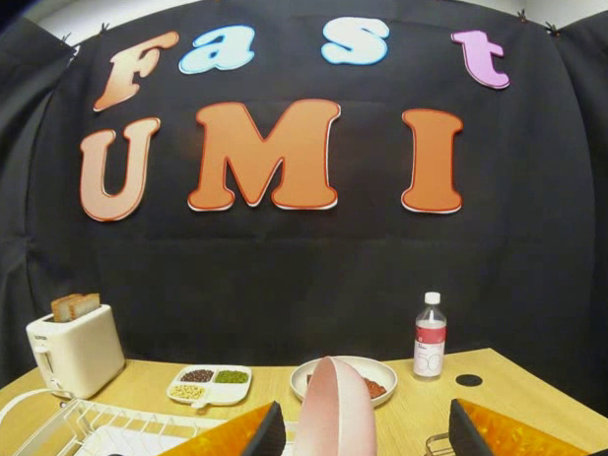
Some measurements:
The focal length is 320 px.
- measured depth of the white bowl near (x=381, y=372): 0.528 meters.
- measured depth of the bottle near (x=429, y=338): 0.503 meters.
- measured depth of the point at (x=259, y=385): 0.525 meters.
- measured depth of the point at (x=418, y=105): 0.714 meters.
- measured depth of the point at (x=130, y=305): 0.715 meters.
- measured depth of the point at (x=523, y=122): 0.704 meters.
